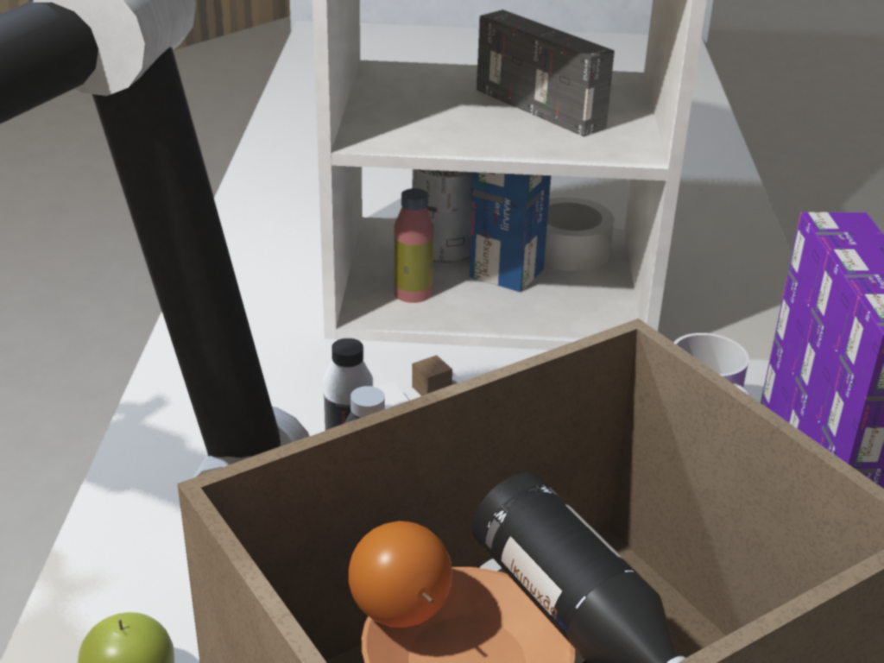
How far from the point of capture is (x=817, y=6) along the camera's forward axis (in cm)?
499.2

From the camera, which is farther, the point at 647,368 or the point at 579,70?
the point at 579,70

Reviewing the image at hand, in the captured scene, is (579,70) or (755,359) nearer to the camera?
(579,70)

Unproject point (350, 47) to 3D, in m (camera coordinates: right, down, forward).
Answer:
(-0.103, -0.317, 1.324)

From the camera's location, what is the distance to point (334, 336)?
4.353 ft

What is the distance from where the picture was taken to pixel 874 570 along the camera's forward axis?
729 millimetres

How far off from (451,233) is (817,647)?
0.794 metres

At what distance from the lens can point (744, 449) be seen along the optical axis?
885mm

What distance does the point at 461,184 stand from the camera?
1395 millimetres

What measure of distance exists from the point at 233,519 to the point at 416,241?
58.1cm

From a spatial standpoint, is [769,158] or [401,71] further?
[769,158]

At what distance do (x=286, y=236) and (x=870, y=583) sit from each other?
0.967 m

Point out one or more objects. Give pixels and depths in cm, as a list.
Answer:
- box (545, 72): 126.6 cm
- bottle (413, 249): 133.5 cm

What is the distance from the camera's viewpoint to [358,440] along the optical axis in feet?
2.752

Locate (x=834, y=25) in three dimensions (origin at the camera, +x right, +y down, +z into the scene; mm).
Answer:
(1587, -1238, 4786)

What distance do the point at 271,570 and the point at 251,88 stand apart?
3399 mm

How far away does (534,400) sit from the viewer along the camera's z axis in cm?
92.6

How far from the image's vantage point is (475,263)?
1412mm
